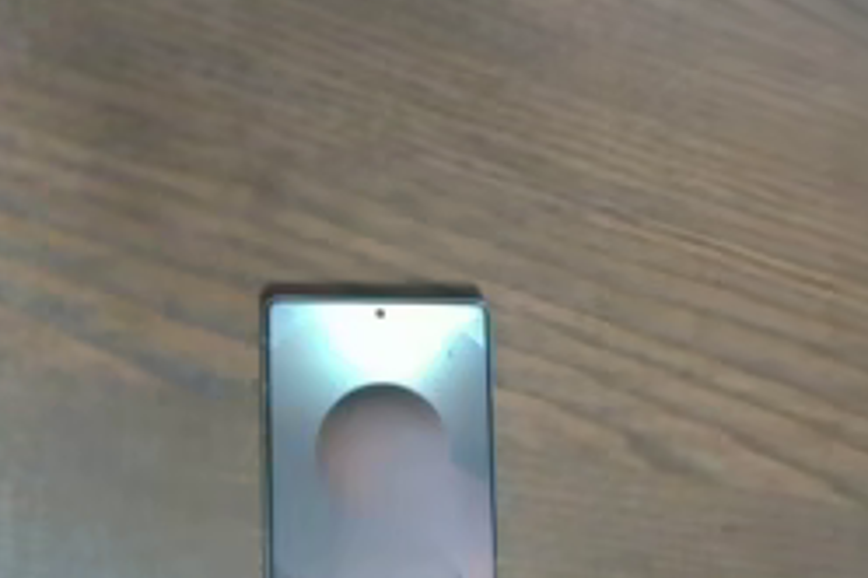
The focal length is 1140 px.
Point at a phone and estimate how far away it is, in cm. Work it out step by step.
Position in the image: (376, 352)
Edges: (266, 552), (493, 547)
Size in pixels = √((493 − 266)² + (552 − 547)²) = 227 px
Real size ≈ 7.8 cm
Depth = focal length × real size ÷ size in pixels = 1140 × 7.8 ÷ 227 = 39.2 cm
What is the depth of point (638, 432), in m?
0.422
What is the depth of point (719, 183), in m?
0.447
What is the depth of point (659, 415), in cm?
42.6
